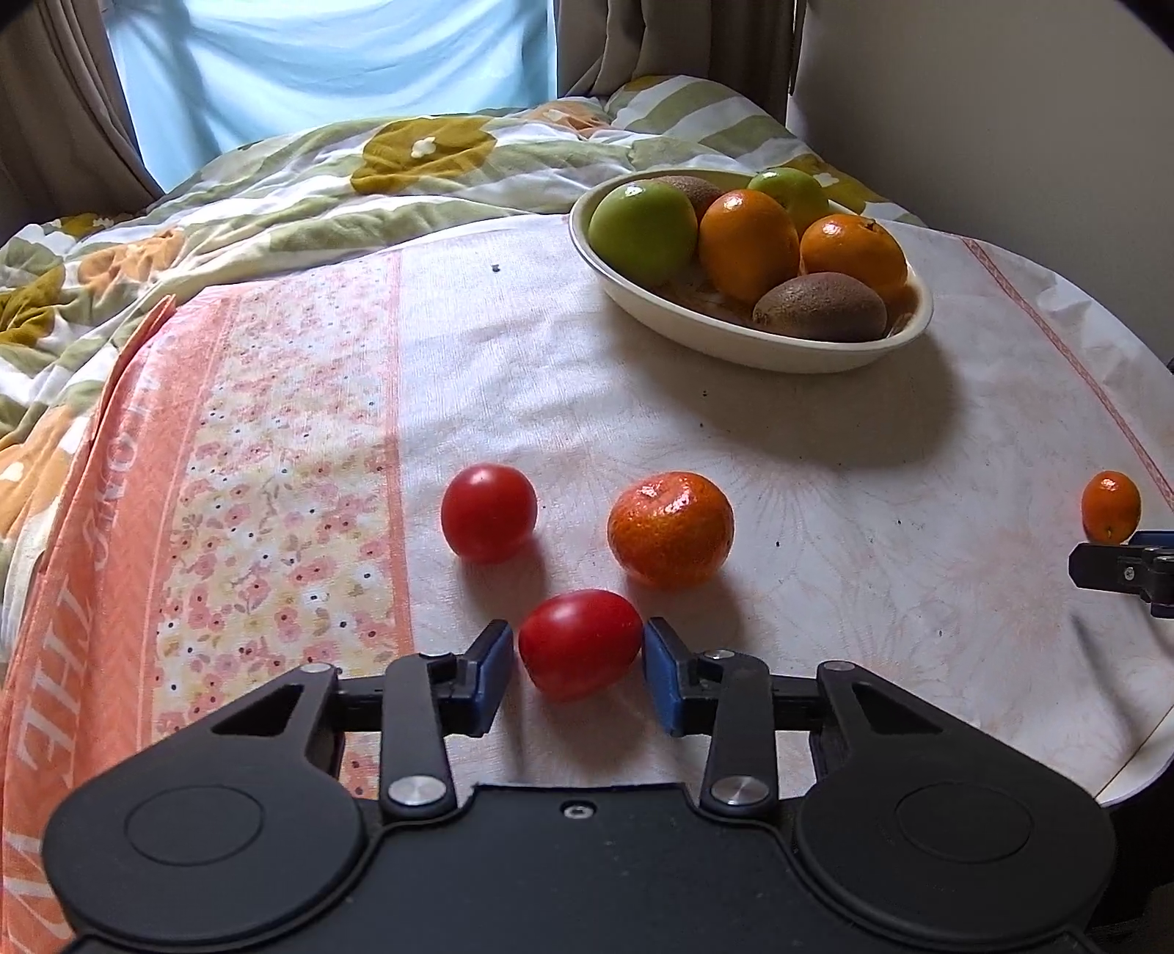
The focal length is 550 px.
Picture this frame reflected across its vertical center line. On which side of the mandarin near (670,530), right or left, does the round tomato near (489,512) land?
right

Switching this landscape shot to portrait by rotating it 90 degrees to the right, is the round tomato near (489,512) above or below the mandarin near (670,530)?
above

